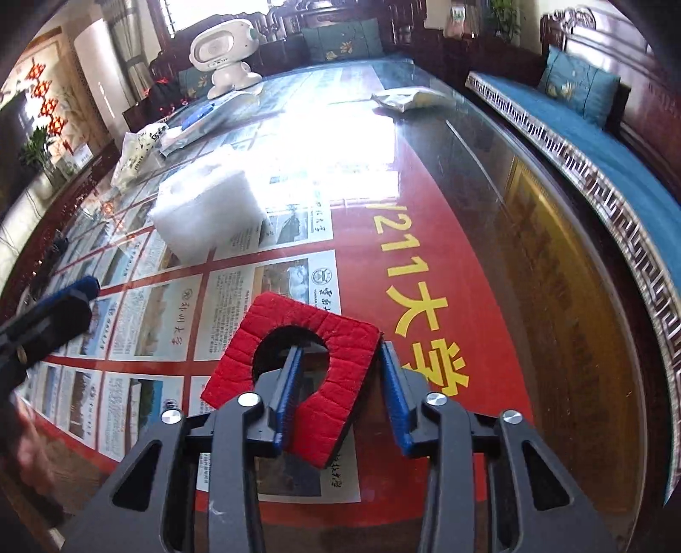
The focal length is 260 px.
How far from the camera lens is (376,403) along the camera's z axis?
0.387 ft

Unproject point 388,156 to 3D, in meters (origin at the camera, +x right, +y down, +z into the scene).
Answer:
(0.051, -0.131, 0.242)

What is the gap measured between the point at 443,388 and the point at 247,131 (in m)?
0.439

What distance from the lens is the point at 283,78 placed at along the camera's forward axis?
2.144 ft

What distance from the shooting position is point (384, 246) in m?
0.174

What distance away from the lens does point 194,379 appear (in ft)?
0.450

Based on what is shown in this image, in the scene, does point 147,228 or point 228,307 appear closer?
point 228,307

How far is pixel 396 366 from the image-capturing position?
9.8 cm

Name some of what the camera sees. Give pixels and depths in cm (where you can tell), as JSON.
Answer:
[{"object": "red foam block", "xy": [315, 340], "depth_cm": 12.1}, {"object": "glass table", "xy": [490, 264]}]

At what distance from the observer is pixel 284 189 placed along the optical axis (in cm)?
23.2

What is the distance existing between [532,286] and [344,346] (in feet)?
0.433

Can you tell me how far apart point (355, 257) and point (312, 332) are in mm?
73

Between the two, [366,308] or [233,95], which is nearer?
[366,308]

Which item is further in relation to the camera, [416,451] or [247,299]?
[247,299]

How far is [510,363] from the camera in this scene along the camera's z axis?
0.116 metres

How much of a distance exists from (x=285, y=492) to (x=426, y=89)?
0.499 m

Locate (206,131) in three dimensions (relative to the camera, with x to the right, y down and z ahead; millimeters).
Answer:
(-253, -292, 388)

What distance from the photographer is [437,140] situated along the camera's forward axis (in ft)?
0.841
